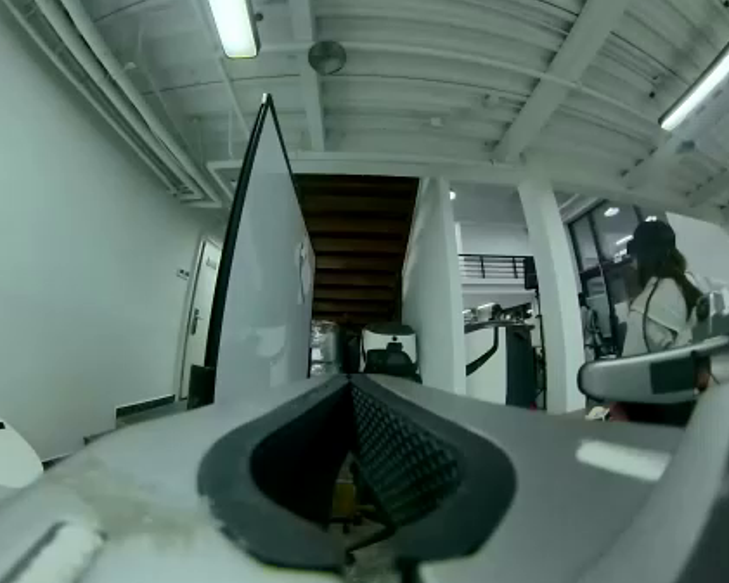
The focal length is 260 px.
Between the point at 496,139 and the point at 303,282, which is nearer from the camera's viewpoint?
the point at 303,282

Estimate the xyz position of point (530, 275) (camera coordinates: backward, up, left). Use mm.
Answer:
(-2725, 113, -1854)

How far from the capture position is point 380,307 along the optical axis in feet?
12.484

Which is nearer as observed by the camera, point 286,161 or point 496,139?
point 286,161

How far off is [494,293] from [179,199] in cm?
765.3

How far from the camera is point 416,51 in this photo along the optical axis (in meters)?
1.083

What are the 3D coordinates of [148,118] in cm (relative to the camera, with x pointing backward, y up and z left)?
(-124.5, 119.3, 156.9)

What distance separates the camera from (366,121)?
1894mm

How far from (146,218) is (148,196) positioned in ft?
0.773

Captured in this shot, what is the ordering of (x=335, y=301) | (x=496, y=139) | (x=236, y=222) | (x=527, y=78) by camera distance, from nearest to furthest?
(x=236, y=222)
(x=527, y=78)
(x=496, y=139)
(x=335, y=301)

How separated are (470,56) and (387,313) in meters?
3.230

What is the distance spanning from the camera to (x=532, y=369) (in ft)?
7.347

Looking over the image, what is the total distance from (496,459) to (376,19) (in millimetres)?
1917

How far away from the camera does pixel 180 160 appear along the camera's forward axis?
5.725 ft

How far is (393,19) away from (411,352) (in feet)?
9.168

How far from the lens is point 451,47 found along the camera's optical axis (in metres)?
1.229

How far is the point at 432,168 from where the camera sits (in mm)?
2117

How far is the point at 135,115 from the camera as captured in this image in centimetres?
123.3

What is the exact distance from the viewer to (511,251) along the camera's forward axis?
707.2 centimetres

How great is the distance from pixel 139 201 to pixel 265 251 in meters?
2.419

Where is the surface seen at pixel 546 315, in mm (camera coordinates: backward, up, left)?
(-2075, -258, -1549)

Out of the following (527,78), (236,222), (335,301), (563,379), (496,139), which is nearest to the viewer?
(236,222)

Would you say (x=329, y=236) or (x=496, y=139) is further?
(x=329, y=236)
